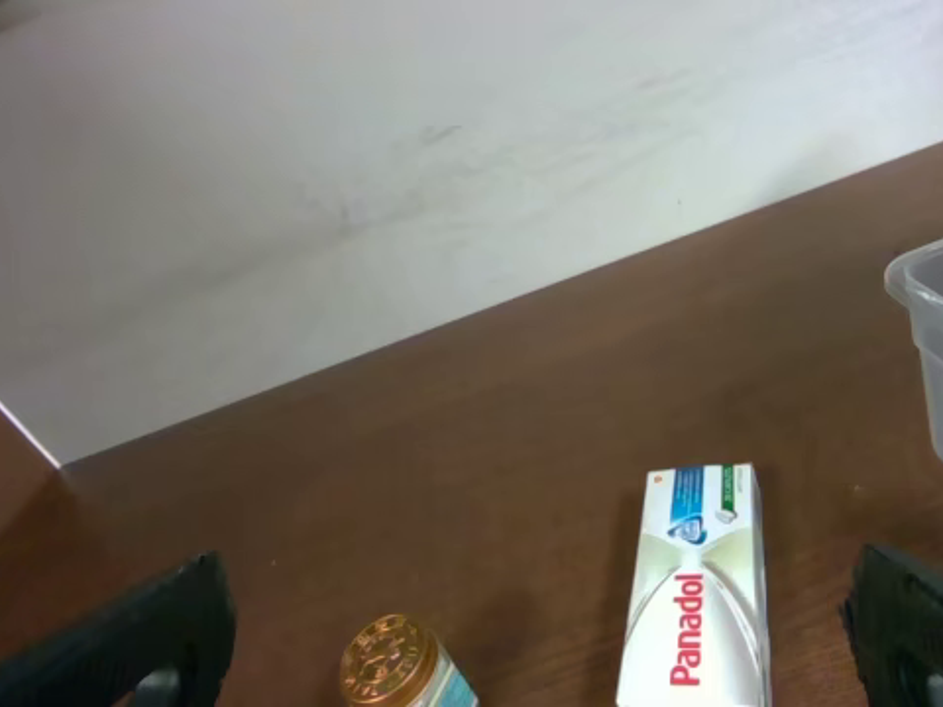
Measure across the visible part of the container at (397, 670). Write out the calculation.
Real size ~ 4.2 cm
Edges: (342, 660), (450, 660)
Size in the image = 450 - 342 = 108 px
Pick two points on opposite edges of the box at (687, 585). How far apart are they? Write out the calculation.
Real size ~ 5.1 cm
Edges: (633, 585), (763, 585)
Size in the image = 763 - 633 = 130 px
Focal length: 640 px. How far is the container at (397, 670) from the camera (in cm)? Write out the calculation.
Distance = focal length * real size / size in the image = 640 * 4.2 / 108 = 24.9 cm
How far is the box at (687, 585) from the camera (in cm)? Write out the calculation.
Distance = focal length * real size / size in the image = 640 * 5.1 / 130 = 25.1 cm
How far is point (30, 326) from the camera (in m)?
0.606
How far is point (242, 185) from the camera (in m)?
0.565
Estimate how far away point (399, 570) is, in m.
0.362
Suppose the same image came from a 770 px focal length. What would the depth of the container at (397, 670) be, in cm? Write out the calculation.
Distance = focal length * real size / size in the image = 770 * 4.2 / 108 = 29.9 cm
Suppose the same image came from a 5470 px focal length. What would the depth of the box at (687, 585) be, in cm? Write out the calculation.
Distance = focal length * real size / size in the image = 5470 * 5.1 / 130 = 214.6 cm
